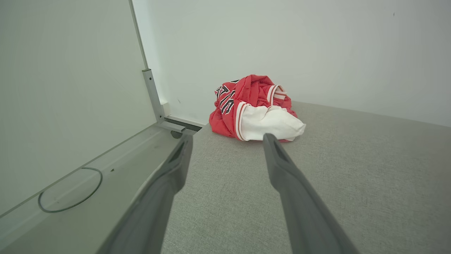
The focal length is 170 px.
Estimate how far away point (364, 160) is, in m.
0.278
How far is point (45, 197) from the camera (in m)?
0.663
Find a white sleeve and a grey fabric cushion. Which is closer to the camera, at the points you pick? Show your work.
White sleeve: at (263, 120), depth ≈ 31.7 cm
Grey fabric cushion: at (371, 158), depth ≈ 28.0 cm
Comparison: 28.0 < 31.7
Closer to the camera: grey fabric cushion
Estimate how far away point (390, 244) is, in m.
0.182
